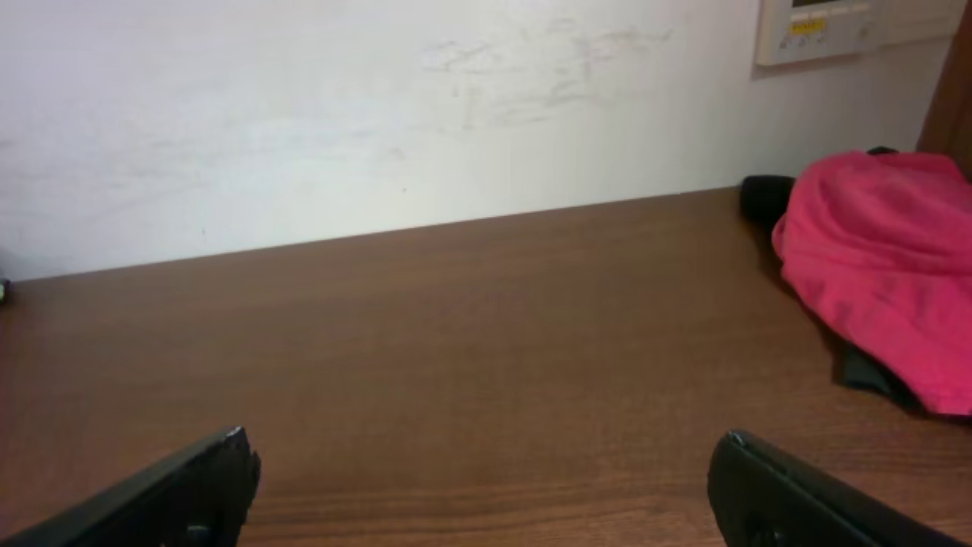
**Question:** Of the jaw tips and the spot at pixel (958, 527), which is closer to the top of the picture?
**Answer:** the jaw tips

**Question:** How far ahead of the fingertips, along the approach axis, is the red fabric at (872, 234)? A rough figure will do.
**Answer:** 30 cm

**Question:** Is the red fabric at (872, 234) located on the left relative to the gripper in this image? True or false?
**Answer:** false

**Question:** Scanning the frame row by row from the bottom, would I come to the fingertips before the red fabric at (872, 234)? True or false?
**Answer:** true

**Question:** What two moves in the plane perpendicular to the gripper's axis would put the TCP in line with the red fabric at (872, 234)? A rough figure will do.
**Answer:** 31 cm right, then 6 cm down

